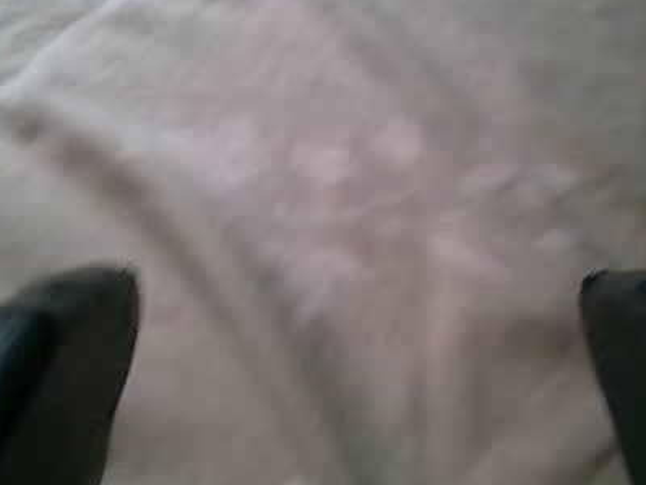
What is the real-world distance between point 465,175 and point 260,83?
10.4 cm

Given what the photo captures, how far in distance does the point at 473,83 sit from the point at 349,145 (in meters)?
0.06

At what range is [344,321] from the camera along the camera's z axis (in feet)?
0.68

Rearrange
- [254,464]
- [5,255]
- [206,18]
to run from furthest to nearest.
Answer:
[206,18] > [5,255] > [254,464]

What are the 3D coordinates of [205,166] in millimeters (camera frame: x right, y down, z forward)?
(-45, -29, 255)

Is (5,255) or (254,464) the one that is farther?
(5,255)

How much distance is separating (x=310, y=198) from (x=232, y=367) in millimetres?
72

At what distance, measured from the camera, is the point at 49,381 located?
0.07 metres

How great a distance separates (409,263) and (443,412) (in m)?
0.05

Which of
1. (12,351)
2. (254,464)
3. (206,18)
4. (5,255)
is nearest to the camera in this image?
(12,351)

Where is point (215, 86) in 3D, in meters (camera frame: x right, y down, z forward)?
(-0.047, -0.068, 0.289)

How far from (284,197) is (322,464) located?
0.335 feet

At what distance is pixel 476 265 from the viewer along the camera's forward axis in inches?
8.33

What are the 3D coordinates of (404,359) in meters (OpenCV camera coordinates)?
(0.025, 0.036, 0.196)

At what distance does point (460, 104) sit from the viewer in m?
0.26

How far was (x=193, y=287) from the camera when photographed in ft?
0.72

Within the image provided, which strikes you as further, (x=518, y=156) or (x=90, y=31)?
(x=90, y=31)

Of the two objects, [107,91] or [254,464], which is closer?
[254,464]

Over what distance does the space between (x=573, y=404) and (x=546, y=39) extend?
0.556 ft

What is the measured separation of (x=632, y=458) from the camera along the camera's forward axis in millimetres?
86

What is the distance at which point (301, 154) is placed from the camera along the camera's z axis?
0.26 metres

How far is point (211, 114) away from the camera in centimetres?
27.7

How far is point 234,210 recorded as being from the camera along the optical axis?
0.24m
